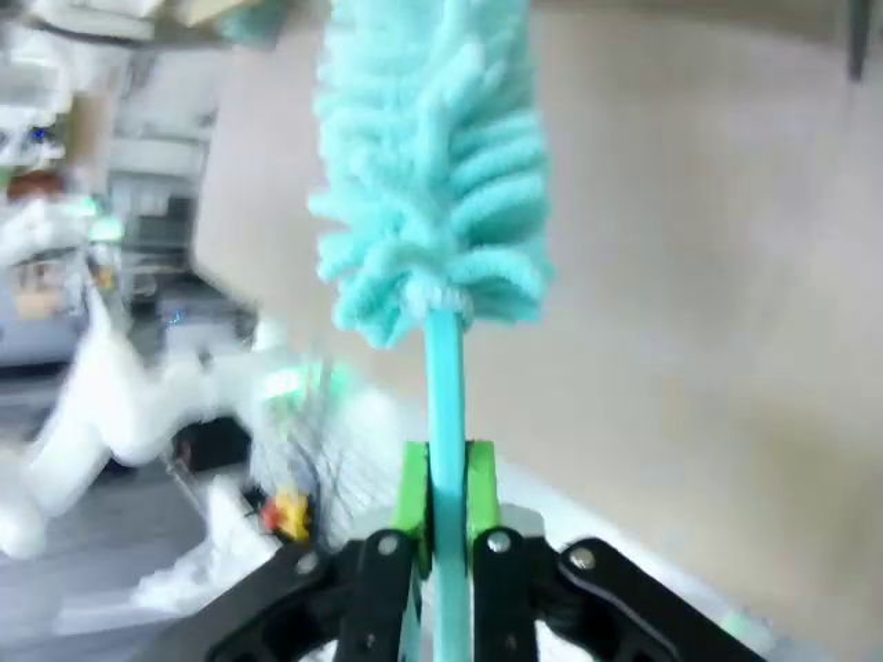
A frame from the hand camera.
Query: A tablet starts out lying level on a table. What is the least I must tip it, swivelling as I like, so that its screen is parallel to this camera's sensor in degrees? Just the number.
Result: 41
